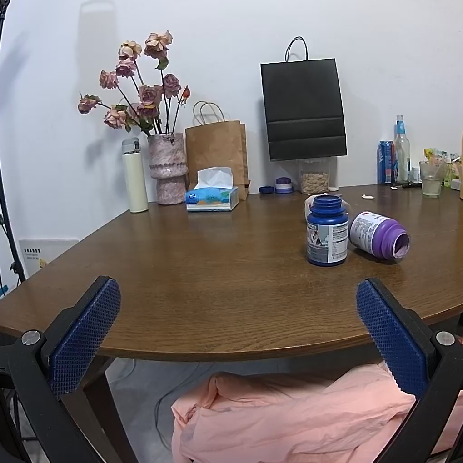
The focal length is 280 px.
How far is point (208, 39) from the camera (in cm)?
90.4
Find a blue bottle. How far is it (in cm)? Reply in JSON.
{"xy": [326, 249], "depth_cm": 38.4}
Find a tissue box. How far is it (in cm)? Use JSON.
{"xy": [210, 197], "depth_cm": 77.4}
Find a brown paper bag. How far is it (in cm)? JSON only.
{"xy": [212, 144], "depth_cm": 92.4}
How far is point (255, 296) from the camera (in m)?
0.33
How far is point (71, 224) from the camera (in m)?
1.07
